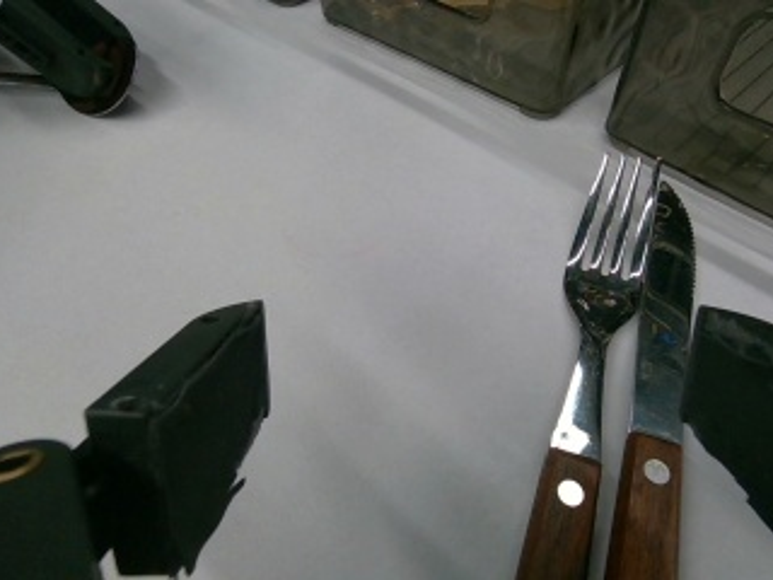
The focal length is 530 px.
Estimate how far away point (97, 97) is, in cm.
22.5
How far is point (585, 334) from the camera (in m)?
0.15
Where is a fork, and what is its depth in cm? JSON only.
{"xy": [605, 262], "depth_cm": 17.1}
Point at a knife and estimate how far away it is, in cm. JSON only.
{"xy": [646, 525], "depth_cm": 11.5}
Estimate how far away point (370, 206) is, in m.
0.19
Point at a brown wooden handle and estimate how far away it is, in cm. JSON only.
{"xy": [564, 515], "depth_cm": 11.7}
